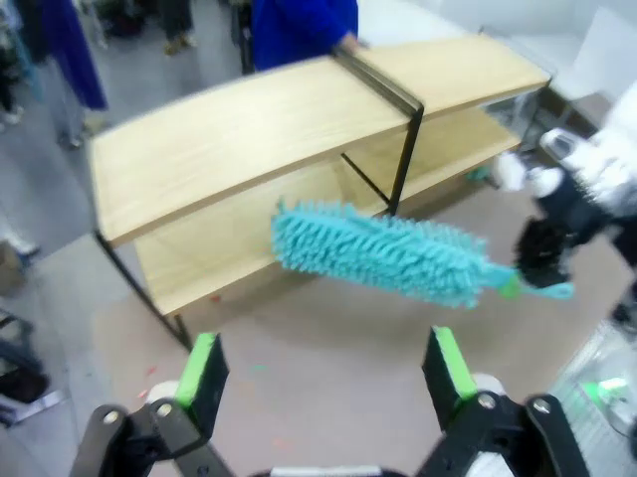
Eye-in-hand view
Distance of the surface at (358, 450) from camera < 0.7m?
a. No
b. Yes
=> b. Yes
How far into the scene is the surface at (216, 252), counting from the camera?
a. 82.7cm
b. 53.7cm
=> b. 53.7cm
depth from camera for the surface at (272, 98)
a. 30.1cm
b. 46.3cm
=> b. 46.3cm
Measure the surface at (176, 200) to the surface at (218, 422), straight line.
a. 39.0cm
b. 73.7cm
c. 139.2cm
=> a. 39.0cm
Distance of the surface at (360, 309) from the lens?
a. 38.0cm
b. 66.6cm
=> b. 66.6cm
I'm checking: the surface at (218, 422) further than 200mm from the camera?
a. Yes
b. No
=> a. Yes
